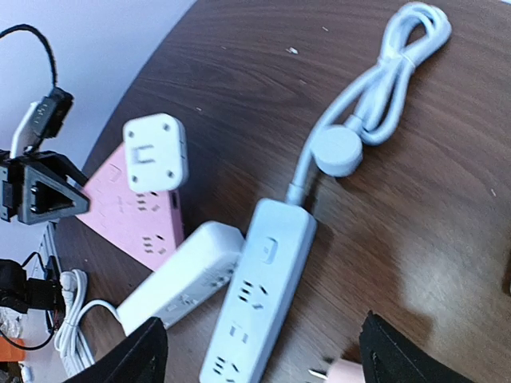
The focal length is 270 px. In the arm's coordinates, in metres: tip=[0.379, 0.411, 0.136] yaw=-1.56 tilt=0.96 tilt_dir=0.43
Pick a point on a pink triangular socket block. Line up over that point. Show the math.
Pink triangular socket block: at (140, 223)
Where the gripper would land: (340, 316)
Error right in the picture ≈ -0.164 m
Error up in the picture ≈ 0.084 m
Picture right, in the arm's axes = (cos(yaw), sin(yaw)) = (cos(-1.56), sin(-1.56)) = (0.011, -1.000)
Picture up, in the arm's axes = (-sin(yaw), cos(yaw)) = (1.000, 0.011)
Move = error right × picture right + error up × picture up = -0.164 × (0.011, -1.000) + 0.084 × (1.000, 0.011) = (0.082, 0.165) m
New position = tip + move = (0.379, 0.411) + (0.082, 0.165) = (0.461, 0.576) m
Length of the move = √(0.082² + 0.165²) = 0.184 m
Lined up to begin with (within 0.02 m)? 0.184 ≥ 0.02, so no
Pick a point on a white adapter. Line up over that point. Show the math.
White adapter: at (155, 141)
Where the gripper would land: (340, 316)
Error right in the picture ≈ -0.114 m
Error up in the picture ≈ 0.139 m
Picture right, in the arm's axes = (cos(yaw), sin(yaw)) = (cos(-1.56), sin(-1.56)) = (0.011, -1.000)
Picture up, in the arm's axes = (-sin(yaw), cos(yaw)) = (1.000, 0.011)
Move = error right × picture right + error up × picture up = -0.114 × (0.011, -1.000) + 0.139 × (1.000, 0.011) = (0.138, 0.116) m
New position = tip + move = (0.379, 0.411) + (0.138, 0.116) = (0.517, 0.527) m
Length of the move = √(0.138² + 0.116²) = 0.180 m
Lined up to begin with (within 0.02 m)? 0.180 ≥ 0.02, so no
